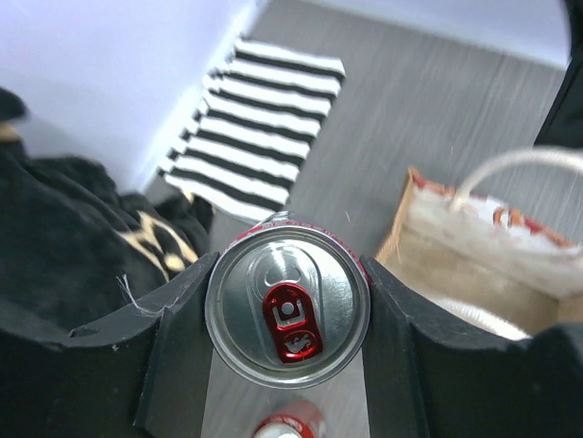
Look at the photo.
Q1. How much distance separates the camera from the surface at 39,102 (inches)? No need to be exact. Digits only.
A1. 16

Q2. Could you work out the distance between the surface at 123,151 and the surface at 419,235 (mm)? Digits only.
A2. 433

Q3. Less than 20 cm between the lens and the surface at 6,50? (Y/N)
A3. N

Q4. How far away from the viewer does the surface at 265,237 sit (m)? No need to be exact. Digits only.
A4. 0.11

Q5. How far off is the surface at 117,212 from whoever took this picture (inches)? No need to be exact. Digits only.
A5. 16

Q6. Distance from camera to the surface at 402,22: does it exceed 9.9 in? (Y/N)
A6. Y

